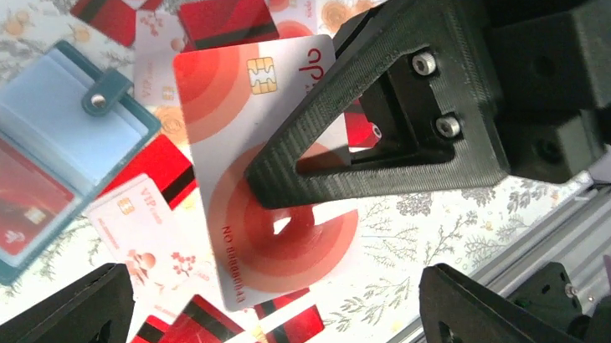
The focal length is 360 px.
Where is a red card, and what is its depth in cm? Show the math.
Pixel: (226, 21)
Edge pixels: (184, 28), (270, 14)
Size in the image = √((270 - 184)² + (28 - 14)²) = 87 px
True size ≈ 8.7 cm
Depth = focal length × true size / size in the image = 360 × 8.7 / 87 = 36.0 cm
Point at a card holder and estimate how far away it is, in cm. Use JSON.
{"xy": [12, 173], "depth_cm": 25.3}
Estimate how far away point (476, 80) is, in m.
0.107
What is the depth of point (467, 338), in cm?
7.3
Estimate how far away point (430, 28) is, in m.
0.102
